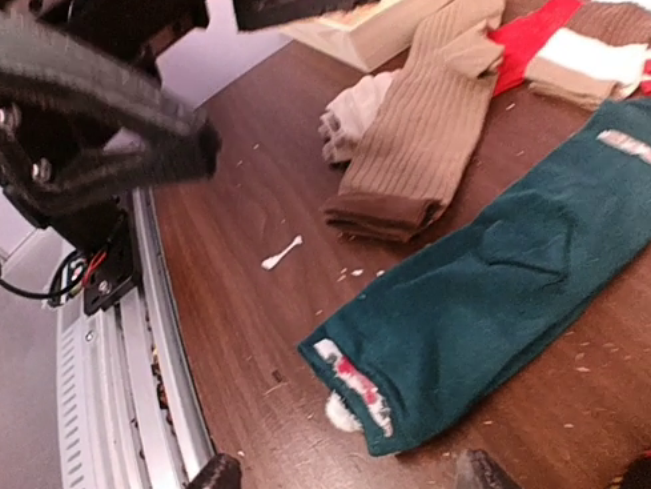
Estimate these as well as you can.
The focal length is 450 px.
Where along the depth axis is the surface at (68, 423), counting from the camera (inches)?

11.9

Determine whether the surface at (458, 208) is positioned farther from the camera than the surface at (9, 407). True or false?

false

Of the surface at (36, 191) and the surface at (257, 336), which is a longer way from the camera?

surface at (257, 336)

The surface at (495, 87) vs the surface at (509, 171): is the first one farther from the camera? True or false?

true

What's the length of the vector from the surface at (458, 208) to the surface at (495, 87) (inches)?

4.6

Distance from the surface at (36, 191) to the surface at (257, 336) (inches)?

7.1

